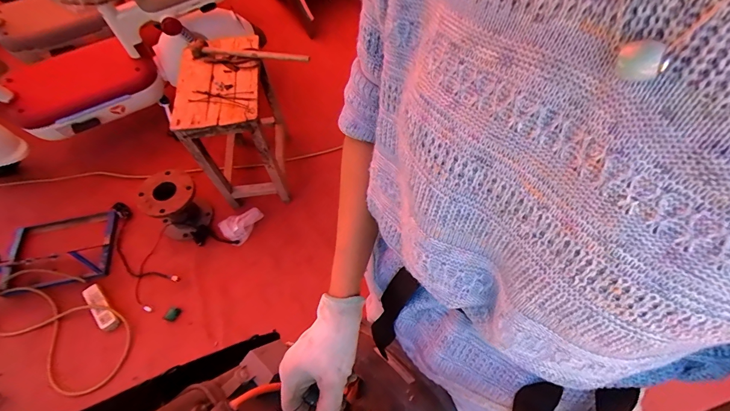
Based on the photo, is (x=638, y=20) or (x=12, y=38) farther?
(x=12, y=38)

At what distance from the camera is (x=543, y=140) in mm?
158

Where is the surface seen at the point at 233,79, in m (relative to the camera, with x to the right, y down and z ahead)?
(-0.400, -0.382, 1.091)

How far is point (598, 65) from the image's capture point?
0.13 meters

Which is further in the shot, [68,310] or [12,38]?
[12,38]

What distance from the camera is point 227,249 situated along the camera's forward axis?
1367 mm

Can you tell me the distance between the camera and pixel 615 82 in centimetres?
13.3

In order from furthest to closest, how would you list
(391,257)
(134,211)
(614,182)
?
(134,211), (391,257), (614,182)

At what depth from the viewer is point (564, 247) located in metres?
0.17

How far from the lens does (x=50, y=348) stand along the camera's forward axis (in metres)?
1.22

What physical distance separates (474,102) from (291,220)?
126.7 cm

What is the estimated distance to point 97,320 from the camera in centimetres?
125.1

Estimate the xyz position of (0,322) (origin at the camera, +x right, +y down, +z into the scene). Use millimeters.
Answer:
(-1297, 415, 1278)

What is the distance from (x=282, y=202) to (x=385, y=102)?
3.993 feet

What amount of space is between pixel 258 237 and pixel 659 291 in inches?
52.76

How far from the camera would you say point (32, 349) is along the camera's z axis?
1.23 metres

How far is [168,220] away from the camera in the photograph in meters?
1.42

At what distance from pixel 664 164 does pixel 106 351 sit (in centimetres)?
155.1

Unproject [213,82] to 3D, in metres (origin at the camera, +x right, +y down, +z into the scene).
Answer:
(-0.463, -0.375, 1.097)

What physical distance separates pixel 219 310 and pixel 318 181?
60.6cm

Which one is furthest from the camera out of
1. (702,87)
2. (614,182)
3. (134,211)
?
(134,211)

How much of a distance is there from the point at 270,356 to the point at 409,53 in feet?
1.26

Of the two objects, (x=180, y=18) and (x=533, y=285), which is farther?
(x=180, y=18)
